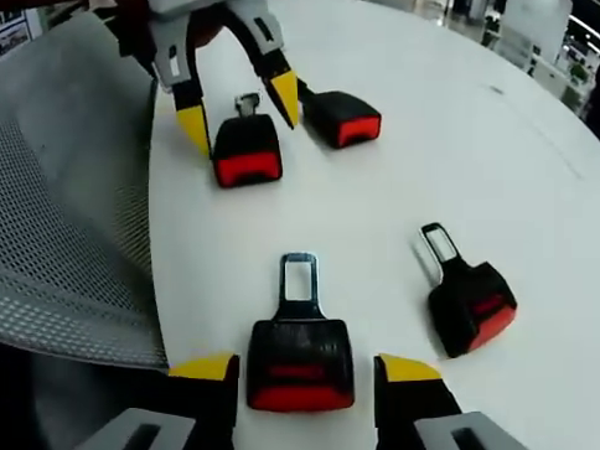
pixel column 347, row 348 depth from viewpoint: 117 mm.
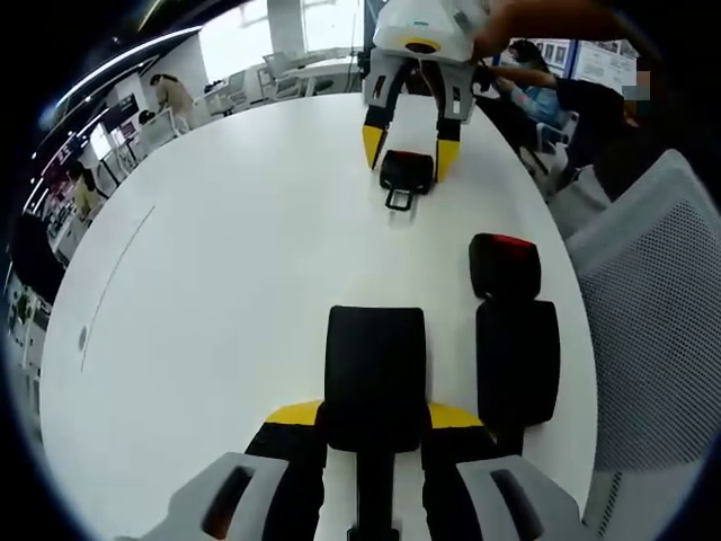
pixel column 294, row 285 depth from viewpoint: 169 mm.
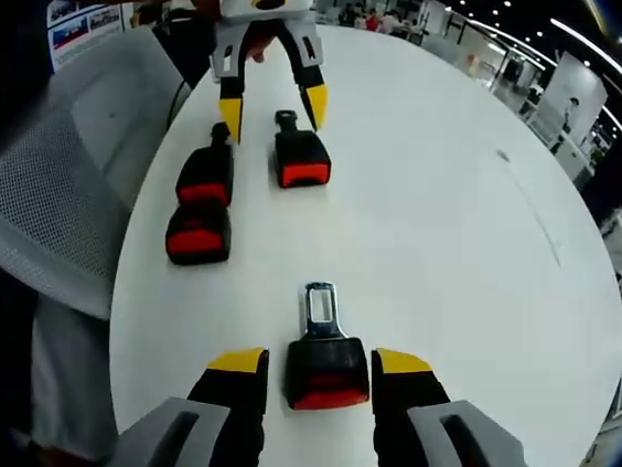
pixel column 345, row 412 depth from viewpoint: 128 mm.
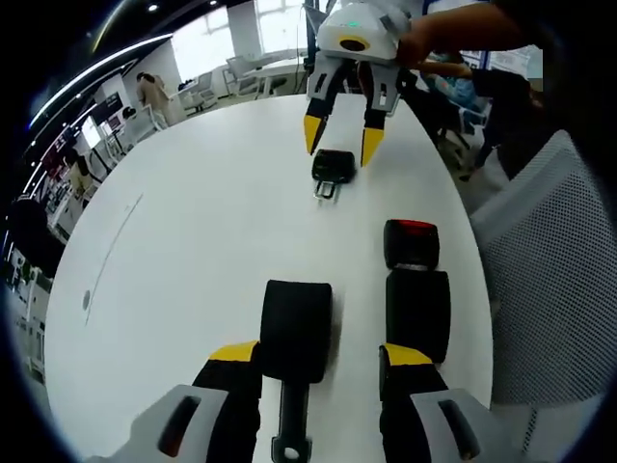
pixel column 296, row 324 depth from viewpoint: 139 mm.
